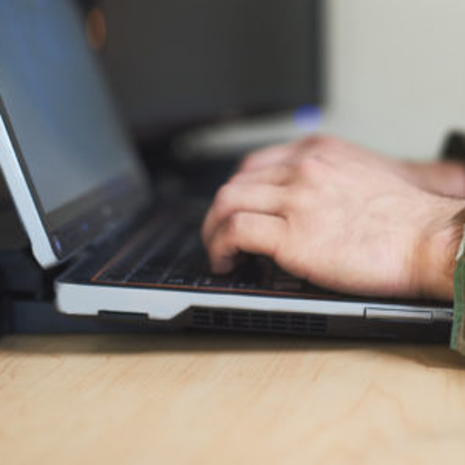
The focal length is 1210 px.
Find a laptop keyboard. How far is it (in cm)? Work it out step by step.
Location: (187, 260)
Edge pixels: (119, 251), (320, 291)
Size in the image = √((320 - 119)² + (291 - 251)²) = 205 px
Physical size ≈ 12.5 cm
Depth = focal length · physical size / size in the image = 1210 · 12.5 / 205 = 73.8 cm
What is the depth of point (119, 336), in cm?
71.1
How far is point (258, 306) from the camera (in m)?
0.673
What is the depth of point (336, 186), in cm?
72.9
